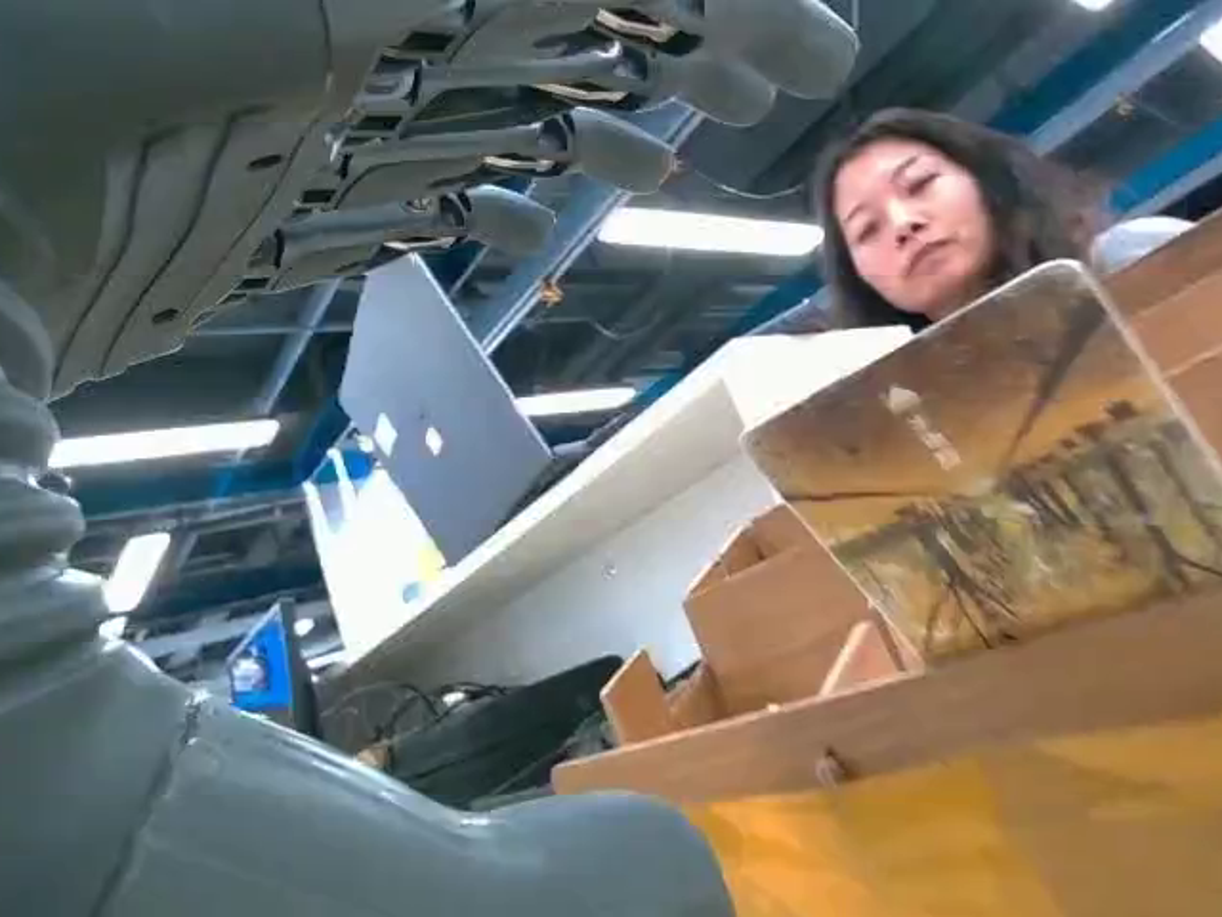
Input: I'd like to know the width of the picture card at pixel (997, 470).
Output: 5.2cm
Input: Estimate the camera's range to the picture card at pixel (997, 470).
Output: 10.9cm
